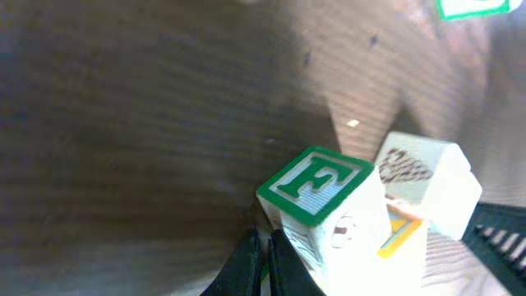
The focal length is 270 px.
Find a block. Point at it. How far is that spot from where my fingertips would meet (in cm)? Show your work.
Where the fingertips would meet: pixel (262, 243), depth ~ 9.5 cm
Block: pixel (322, 200), depth ~ 7.9 cm
Forward = object depth - fingertip depth = 7.9 - 9.5 = -1.6 cm
Right of the fingertips ~ 1.8 cm
Down from the fingertips ~ -1.9 cm
Distance = sqrt(forward**2 + right**2 + down**2) = sqrt((-1.6)**2 + 1.8**2 + (-1.9)**2) = 3.1 cm
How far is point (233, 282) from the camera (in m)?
0.06
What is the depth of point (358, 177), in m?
0.08
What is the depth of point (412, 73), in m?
0.14
